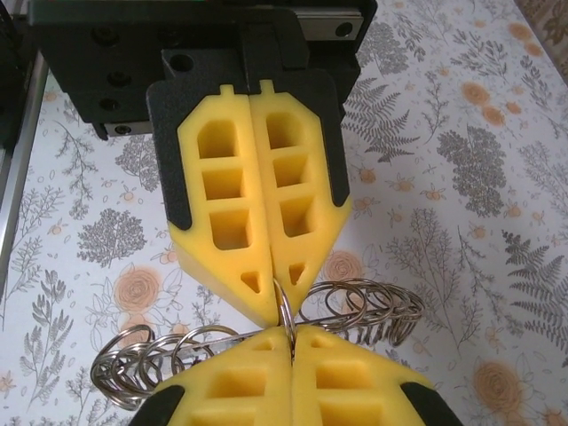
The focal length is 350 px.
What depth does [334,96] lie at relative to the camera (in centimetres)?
10.1

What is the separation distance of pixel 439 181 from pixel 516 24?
366 millimetres

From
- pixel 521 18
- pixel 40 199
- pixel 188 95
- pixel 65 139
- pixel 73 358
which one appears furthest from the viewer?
pixel 521 18

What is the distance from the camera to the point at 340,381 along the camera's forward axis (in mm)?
72

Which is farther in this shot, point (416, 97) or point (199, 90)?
point (416, 97)

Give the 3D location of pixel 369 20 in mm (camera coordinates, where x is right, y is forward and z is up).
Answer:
(30, 122, 68)

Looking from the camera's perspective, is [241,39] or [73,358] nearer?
[241,39]

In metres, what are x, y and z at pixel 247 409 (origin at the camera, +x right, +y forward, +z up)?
(-0.007, 0.058, -0.033)

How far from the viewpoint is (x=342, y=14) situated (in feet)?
0.386

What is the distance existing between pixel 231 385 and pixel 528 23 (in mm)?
753

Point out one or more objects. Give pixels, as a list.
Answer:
- keyring (359,311)

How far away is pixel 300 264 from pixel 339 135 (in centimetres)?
3.9

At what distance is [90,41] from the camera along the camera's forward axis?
0.091 metres

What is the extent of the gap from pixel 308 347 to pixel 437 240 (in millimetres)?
332

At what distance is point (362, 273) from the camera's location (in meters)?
0.346

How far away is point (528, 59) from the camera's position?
52.0cm

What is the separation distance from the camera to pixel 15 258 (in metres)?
0.315

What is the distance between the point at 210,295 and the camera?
320 millimetres
